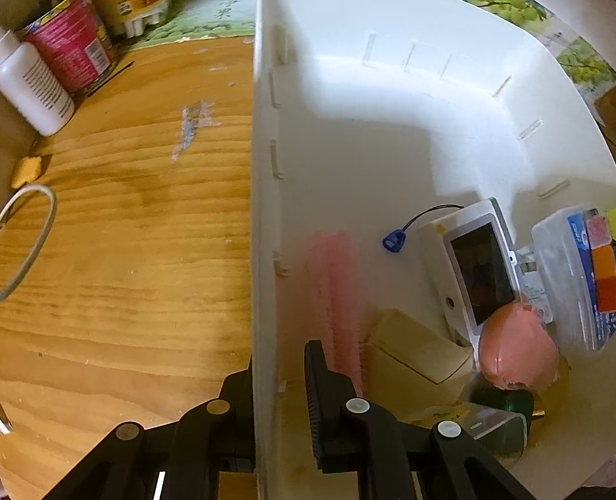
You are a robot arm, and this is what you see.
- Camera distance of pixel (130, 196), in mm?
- 169mm
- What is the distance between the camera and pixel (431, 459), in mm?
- 59mm
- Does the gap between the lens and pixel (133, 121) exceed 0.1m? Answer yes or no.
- Yes
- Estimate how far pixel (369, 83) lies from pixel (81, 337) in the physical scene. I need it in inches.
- 11.0in
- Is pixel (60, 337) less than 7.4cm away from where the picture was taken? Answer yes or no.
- No
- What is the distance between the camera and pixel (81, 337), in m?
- 0.140m
